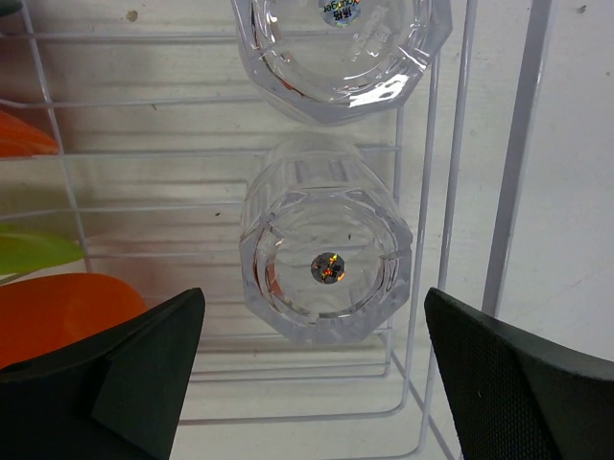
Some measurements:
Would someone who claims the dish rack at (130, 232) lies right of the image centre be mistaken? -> Yes.
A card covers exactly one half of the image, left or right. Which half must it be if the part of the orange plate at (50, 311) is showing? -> Right.
